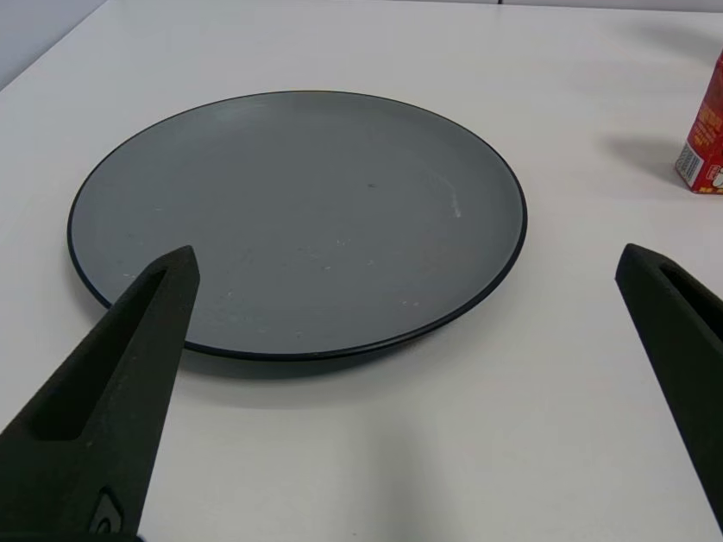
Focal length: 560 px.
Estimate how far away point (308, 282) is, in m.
0.255
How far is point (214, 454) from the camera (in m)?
0.196
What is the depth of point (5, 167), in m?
0.333
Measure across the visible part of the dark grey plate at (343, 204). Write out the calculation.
Real size ≈ 21.3 cm
Opposite edges: (68, 225), (525, 225)
Size in the image = 525 − 68 = 457 px
